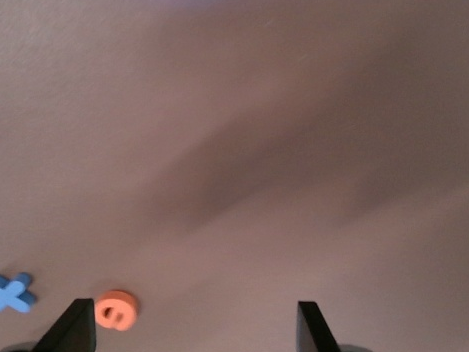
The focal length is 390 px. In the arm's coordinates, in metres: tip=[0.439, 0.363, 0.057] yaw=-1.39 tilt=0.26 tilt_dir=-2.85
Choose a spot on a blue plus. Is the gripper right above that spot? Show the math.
Blue plus: at (7, 293)
Spot straight below the gripper: (201, 230)
Offset right in the image ≈ -0.116 m
Offset up in the image ≈ -0.036 m
Image right, in the arm's axes = (cos(yaw), sin(yaw)) = (cos(-1.39), sin(-1.39)) = (0.180, -0.984)
Image up, in the arm's axes = (-sin(yaw), cos(yaw)) = (0.984, 0.180)
Move = offset right × image right + offset up × image up = -0.116 × (0.180, -0.984) + (-0.036) × (0.984, 0.180) = (-0.056, 0.108) m
New position = tip + move = (0.439, 0.363) + (-0.056, 0.108) = (0.383, 0.471) m
Distance to move = √((-0.056)² + 0.108²) = 0.122 m
Lined up (within 0.02 m)? 0.122 ≥ 0.02, so no
